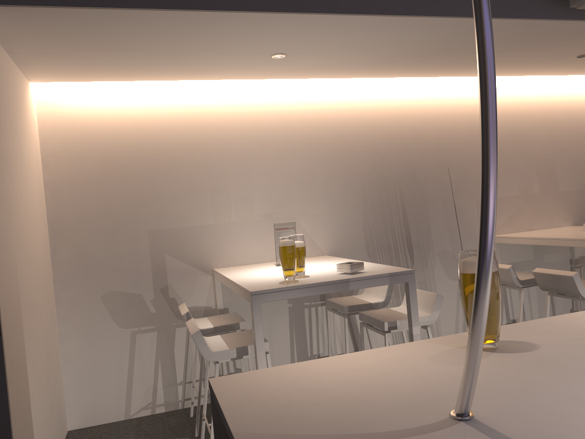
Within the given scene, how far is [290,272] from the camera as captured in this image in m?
3.00

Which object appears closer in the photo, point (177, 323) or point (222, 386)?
point (222, 386)

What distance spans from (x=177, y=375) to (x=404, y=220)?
2.39 metres

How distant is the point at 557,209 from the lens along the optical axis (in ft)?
17.0

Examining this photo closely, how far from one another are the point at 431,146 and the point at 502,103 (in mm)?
920

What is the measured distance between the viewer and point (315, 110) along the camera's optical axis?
444 cm

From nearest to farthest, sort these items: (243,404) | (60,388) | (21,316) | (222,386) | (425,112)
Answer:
(243,404), (222,386), (21,316), (60,388), (425,112)

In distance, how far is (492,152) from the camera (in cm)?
77

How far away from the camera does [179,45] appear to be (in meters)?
3.18

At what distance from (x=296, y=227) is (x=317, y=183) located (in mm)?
427

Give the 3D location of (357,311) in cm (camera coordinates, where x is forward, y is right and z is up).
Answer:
(388, 50, -70)

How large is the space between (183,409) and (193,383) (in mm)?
343

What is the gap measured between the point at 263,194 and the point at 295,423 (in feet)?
11.2

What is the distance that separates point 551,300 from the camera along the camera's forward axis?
4.41m

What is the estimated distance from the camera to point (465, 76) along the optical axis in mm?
4686

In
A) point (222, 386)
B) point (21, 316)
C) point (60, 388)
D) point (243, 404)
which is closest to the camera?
point (243, 404)

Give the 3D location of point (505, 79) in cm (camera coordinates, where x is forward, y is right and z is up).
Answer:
(501, 211, 138)

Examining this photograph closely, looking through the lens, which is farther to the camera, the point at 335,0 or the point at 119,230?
the point at 119,230

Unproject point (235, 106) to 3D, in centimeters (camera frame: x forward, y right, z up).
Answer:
(424, -48, 95)

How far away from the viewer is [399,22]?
3.13 meters

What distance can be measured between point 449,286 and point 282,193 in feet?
6.08

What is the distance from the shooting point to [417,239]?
4.71 metres

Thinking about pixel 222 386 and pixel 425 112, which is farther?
pixel 425 112
